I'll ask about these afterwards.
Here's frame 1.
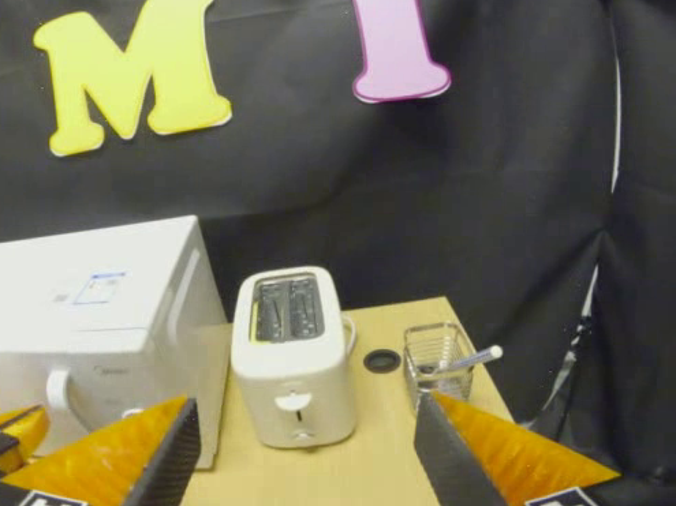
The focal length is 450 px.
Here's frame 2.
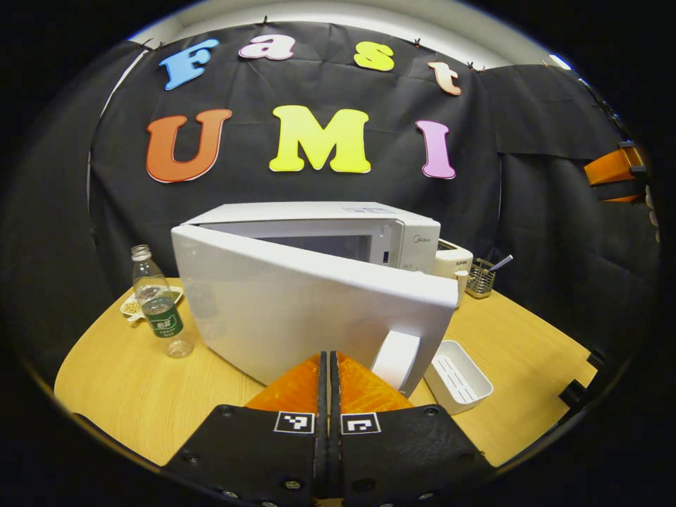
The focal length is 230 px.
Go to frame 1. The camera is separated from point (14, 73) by 60.6 cm.
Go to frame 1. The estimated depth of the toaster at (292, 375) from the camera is 42.8 cm.
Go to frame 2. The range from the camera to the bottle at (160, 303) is 24.6 cm.
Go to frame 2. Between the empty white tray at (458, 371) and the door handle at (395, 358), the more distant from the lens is the empty white tray.
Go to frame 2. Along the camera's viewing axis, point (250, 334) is 20.1 cm out.
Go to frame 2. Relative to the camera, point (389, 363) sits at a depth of 11.3 cm.
